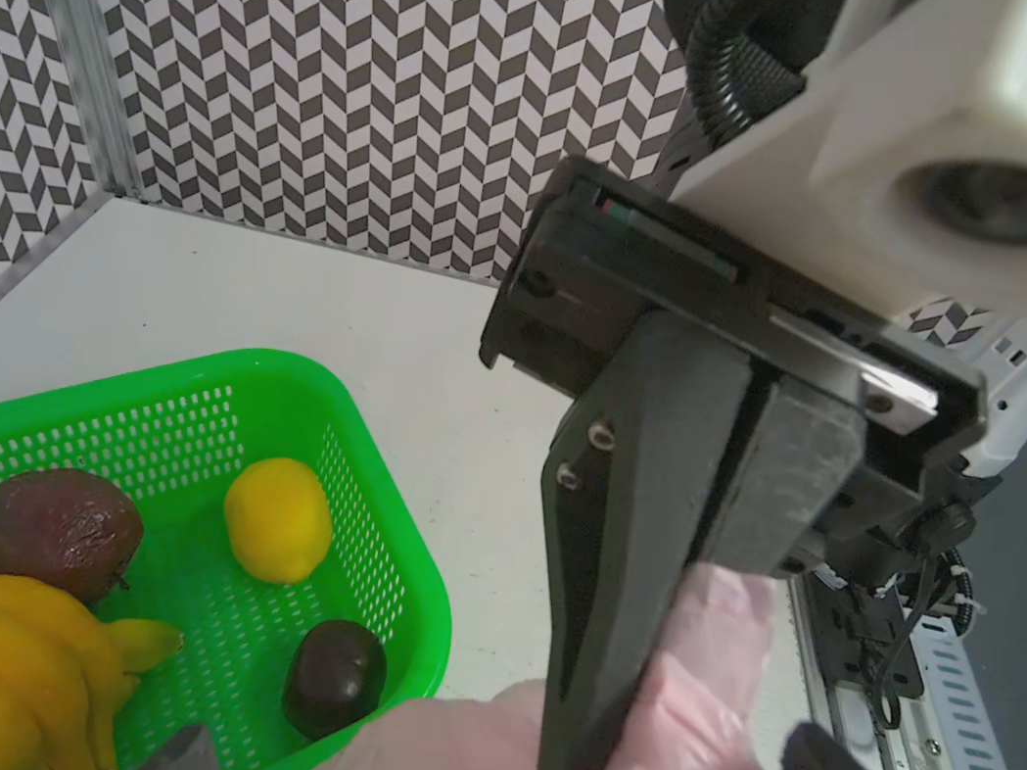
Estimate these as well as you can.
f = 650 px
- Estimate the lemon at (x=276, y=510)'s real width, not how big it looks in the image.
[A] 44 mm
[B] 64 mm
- [B]
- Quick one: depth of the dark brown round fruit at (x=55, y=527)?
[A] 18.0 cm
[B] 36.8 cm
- [B]
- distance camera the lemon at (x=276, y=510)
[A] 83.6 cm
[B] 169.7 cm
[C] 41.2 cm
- [C]
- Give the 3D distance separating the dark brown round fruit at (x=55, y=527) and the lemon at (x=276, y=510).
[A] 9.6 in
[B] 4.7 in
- [B]
